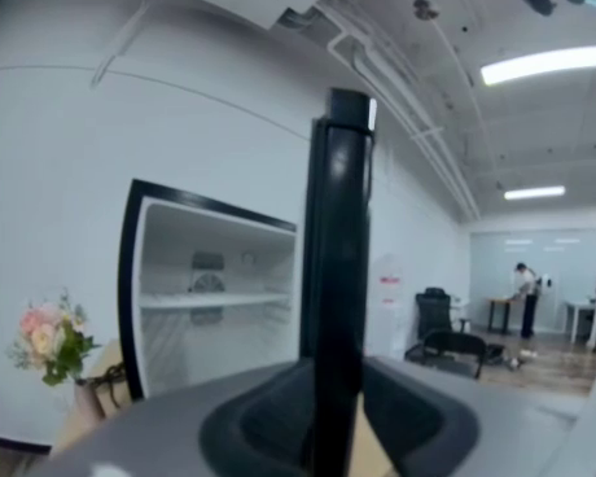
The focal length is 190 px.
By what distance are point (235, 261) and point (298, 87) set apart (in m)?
1.648

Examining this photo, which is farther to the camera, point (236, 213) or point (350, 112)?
point (236, 213)

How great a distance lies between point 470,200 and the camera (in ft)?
9.619

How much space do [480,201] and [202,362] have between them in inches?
227.58

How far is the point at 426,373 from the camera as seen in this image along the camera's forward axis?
0.064m

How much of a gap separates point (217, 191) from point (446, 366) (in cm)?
202.6

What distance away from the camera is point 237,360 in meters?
0.532

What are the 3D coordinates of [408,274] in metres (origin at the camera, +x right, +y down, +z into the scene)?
(1.400, 0.436, 2.195)

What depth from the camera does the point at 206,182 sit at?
1.054 meters

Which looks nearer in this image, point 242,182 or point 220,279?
point 220,279

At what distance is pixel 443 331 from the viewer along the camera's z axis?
3.205 ft

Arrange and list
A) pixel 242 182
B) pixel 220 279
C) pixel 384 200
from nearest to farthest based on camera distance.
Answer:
pixel 220 279
pixel 242 182
pixel 384 200

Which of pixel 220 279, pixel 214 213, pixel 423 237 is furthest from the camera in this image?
pixel 423 237

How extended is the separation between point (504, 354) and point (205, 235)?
3405mm

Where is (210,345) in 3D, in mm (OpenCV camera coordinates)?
(-256, 290, 491)

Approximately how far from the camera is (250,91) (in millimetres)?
1247

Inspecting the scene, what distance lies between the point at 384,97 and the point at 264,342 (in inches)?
84.34

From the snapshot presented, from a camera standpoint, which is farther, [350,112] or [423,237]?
[423,237]

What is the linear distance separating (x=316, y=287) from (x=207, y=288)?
0.485m

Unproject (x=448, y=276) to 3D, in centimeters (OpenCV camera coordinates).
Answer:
(303.3, 71.8, 317.5)

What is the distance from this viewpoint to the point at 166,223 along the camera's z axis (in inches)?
14.55

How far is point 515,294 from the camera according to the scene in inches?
96.76

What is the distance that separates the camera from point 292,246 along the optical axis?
21.32 inches
